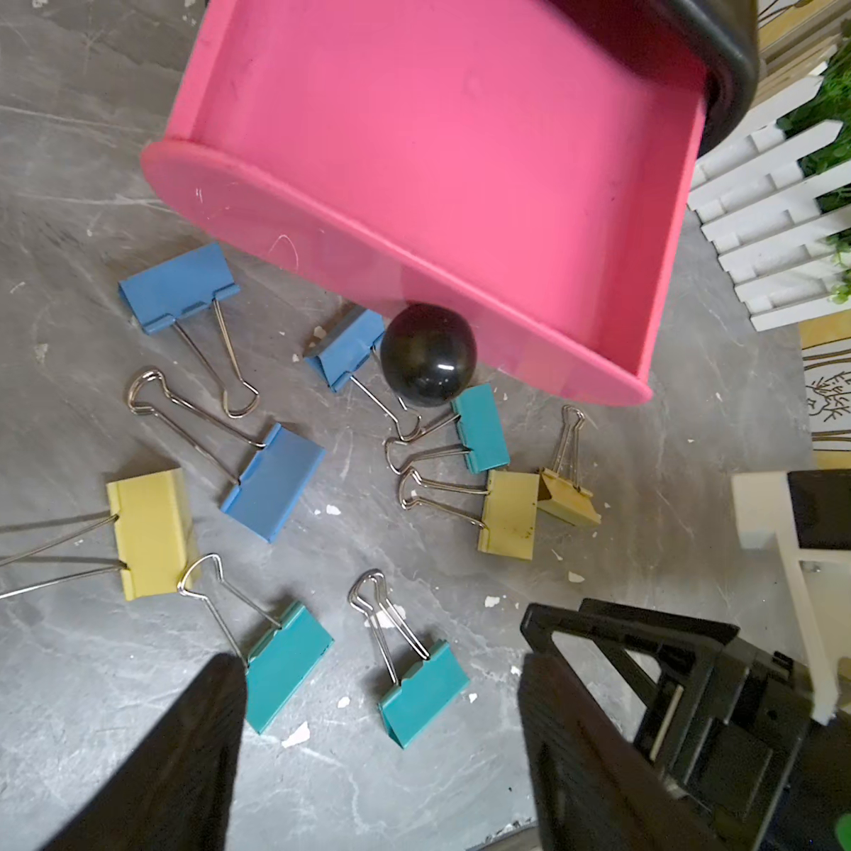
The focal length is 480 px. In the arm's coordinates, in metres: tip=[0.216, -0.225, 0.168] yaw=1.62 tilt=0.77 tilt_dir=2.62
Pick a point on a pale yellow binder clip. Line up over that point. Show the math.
Pale yellow binder clip: pixel (152, 515)
Where the gripper would land: (224, 569)
Error right in the picture ≈ -0.036 m
Error up in the picture ≈ 0.026 m
Picture right, in the arm's axes = (cos(yaw), sin(yaw)) = (cos(1.62), sin(1.62)) = (-0.049, 0.999)
Picture up, in the arm's axes = (-sin(yaw), cos(yaw)) = (-0.999, -0.049)
Move = error right * picture right + error up * picture up = -0.036 * (-0.049, 0.999) + 0.026 * (-0.999, -0.049) = (-0.024, -0.037) m
Target = tip + move = (0.216, -0.225) + (-0.024, -0.037) = (0.192, -0.262) m
Distance to move = sqrt((-0.024)^2 + (-0.037)^2) = 0.044 m
Lined up to begin with (within 0.02 m)? 0.044 >= 0.02, so no
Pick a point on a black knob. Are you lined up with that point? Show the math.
Black knob: pixel (430, 341)
Where the gripper would land: (224, 569)
Error right in the picture ≈ 0.031 m
Error up in the picture ≈ 0.077 m
Picture right, in the arm's axes = (cos(yaw), sin(yaw)) = (cos(1.62), sin(1.62)) = (-0.049, 0.999)
Picture up, in the arm's axes = (-sin(yaw), cos(yaw)) = (-0.999, -0.049)
Move = error right * picture right + error up * picture up = 0.031 * (-0.049, 0.999) + 0.077 * (-0.999, -0.049) = (-0.078, 0.027) m
Target = tip + move = (0.216, -0.225) + (-0.078, 0.027) = (0.138, -0.198) m
Distance to move = sqrt((-0.078)^2 + 0.027^2) = 0.083 m
Lined up (within 0.02 m)? 0.083 >= 0.02, so no
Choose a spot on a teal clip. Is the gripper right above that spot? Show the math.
Teal clip: pixel (284, 657)
Where the gripper would land: (224, 569)
Error right in the picture ≈ 0.027 m
Error up in the picture ≈ -0.038 m
Picture right, in the arm's axes = (cos(yaw), sin(yaw)) = (cos(1.62), sin(1.62)) = (-0.049, 0.999)
Picture up, in the arm's axes = (-sin(yaw), cos(yaw)) = (-0.999, -0.049)
Move = error right * picture right + error up * picture up = 0.027 * (-0.049, 0.999) + (-0.038) * (-0.999, -0.049) = (0.037, 0.029) m
Target = tip + move = (0.216, -0.225) + (0.037, 0.029) = (0.253, -0.196) m
Distance to move = sqrt(0.037^2 + 0.029^2) = 0.047 m
Lined up (within 0.02 m)? 0.047 >= 0.02, so no
